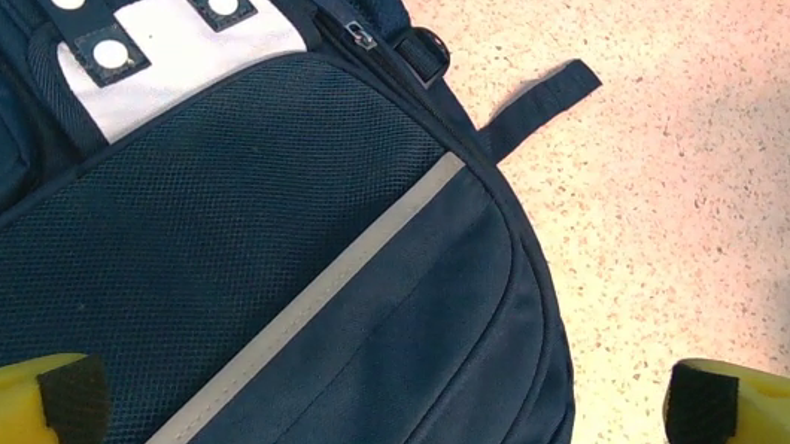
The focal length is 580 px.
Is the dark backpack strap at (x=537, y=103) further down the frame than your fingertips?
No.
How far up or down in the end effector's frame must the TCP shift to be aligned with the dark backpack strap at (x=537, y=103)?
The up/down offset of the dark backpack strap at (x=537, y=103) from the tool axis, in the tool frame, is 5.5 cm down.
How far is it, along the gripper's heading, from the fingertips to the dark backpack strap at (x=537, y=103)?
The axial distance from the jaws to the dark backpack strap at (x=537, y=103) is 28.5 cm.
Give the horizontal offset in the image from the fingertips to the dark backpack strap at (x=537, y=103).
Compared with the fingertips, the dark backpack strap at (x=537, y=103) sits off to the side by 9.8 cm right.
